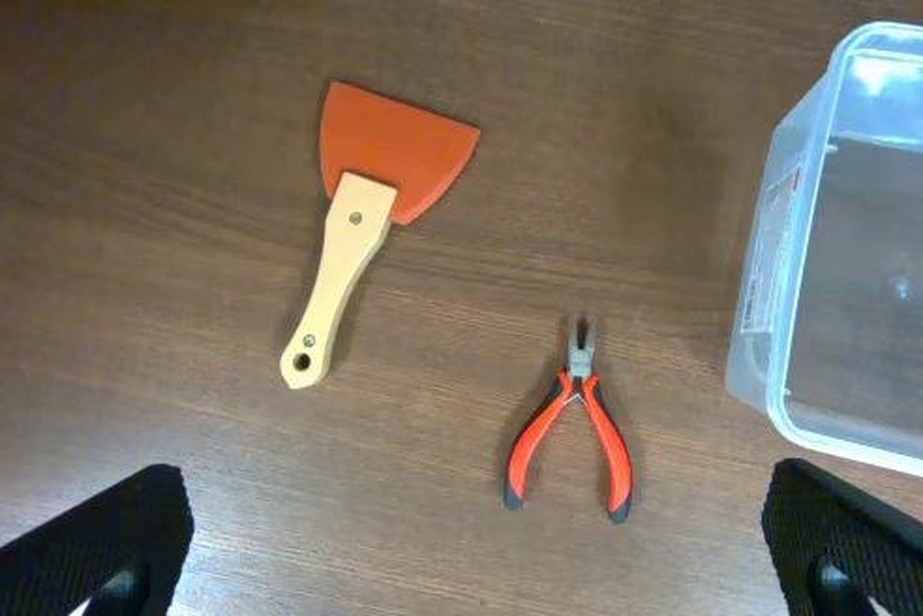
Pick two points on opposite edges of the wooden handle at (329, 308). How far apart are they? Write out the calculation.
Real size ≈ 12.6 cm
Endpoints: (303, 387), (372, 180)
Size in the image = √((372 − 303)² + (387 − 180)²) = 218 px
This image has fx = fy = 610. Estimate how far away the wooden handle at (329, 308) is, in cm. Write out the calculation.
Distance = focal length × real size / size in the image = 610 × 12.6 / 218 = 35.3 cm
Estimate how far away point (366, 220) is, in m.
0.357
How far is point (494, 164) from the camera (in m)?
0.370
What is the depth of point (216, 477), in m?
0.366
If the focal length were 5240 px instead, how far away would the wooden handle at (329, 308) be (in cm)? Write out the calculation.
Distance = focal length × real size / size in the image = 5240 × 12.6 / 218 = 302.9 cm
